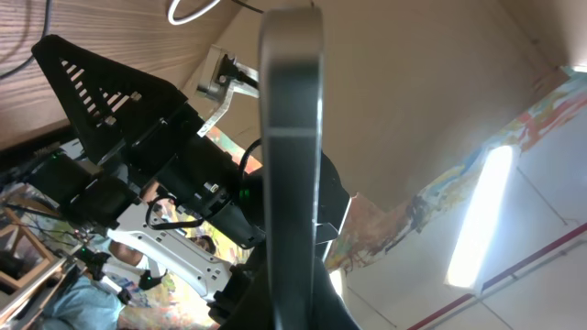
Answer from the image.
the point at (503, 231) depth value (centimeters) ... 218
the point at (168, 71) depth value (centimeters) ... 69
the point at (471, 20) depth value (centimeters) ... 76
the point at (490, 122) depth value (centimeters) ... 85
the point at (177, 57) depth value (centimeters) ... 67
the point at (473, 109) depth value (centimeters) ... 85
